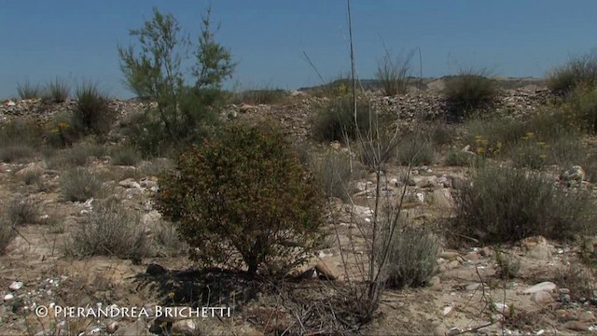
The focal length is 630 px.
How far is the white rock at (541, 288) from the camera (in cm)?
414.5
